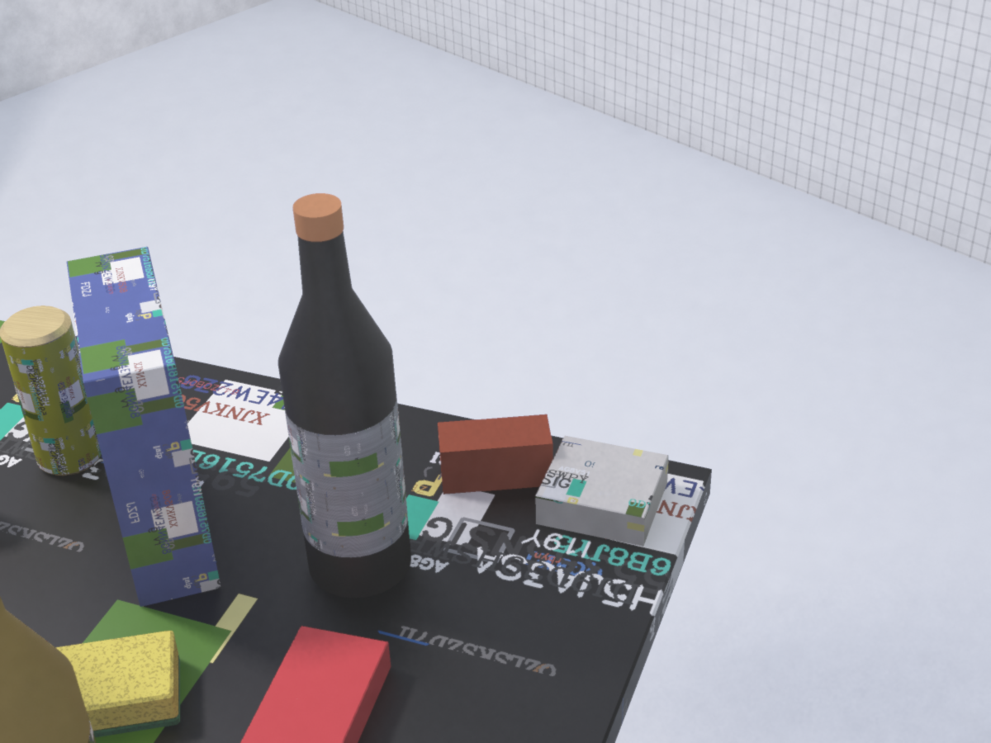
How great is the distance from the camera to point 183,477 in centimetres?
97.2

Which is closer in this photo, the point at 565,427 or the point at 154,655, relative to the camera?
the point at 154,655

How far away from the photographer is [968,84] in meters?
2.881

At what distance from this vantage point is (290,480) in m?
1.133

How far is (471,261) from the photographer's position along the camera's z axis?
3.116 metres

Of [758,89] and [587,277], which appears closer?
[587,277]

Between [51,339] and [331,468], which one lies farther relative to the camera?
[51,339]

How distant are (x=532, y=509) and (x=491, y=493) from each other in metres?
0.037

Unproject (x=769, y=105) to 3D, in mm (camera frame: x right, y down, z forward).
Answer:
(625, -608, 3269)

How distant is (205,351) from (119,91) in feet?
4.277

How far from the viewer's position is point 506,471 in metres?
1.106

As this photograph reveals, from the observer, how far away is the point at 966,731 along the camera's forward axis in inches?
80.72

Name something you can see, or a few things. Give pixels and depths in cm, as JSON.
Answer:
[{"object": "block", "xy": [495, 453], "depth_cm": 109.4}, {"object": "can", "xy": [51, 389], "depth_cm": 109.3}]

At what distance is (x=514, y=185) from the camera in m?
3.382

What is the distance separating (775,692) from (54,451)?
1317 millimetres

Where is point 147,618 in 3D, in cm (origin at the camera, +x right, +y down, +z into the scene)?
(-24.7, 17.6, 101.7)

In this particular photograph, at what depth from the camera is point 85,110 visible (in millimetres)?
3784

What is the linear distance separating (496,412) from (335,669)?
1751mm
